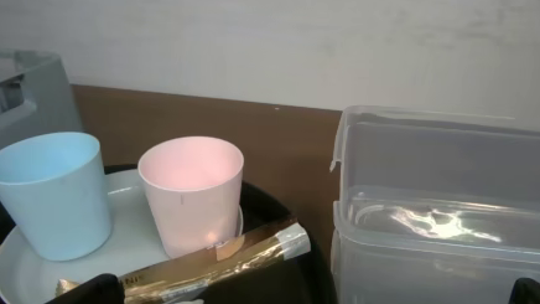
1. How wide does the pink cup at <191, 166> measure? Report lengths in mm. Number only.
68
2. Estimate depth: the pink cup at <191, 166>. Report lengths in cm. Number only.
33.3
